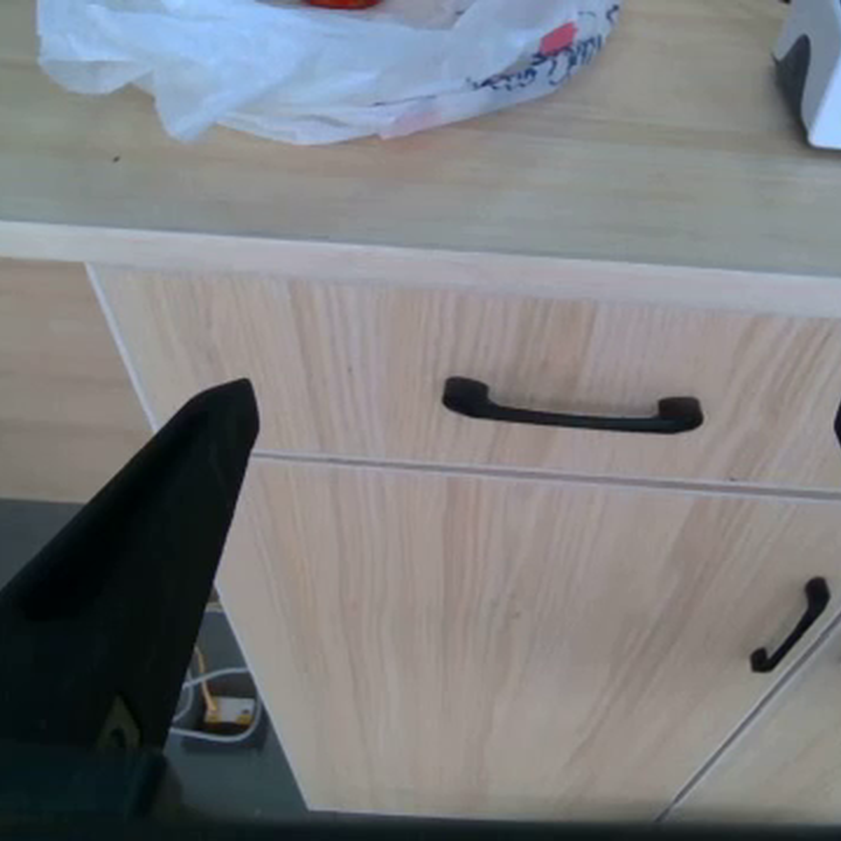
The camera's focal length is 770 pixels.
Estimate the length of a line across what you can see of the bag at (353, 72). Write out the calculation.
Actual size ≈ 26.0 cm
Edges: (45, 72), (575, 72)
Apparent size = 575 - 45 = 530 px
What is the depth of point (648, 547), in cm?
50.9
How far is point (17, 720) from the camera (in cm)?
7.0
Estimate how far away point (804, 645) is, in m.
0.606
